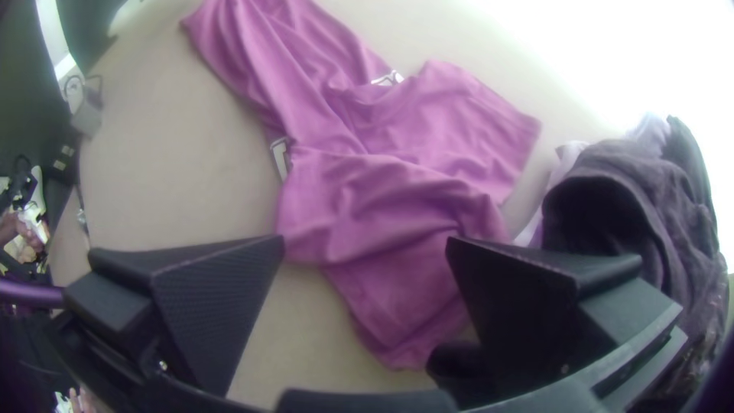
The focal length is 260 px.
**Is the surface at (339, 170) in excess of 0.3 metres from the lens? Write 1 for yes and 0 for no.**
0

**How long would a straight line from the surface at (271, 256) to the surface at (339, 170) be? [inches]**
approximately 5.0 inches

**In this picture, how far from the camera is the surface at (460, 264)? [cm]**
approximately 8.9 centimetres

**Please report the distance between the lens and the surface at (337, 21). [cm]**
approximately 30.1 centimetres

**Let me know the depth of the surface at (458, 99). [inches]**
approximately 10.4 inches

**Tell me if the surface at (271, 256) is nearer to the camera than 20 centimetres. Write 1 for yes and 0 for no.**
1

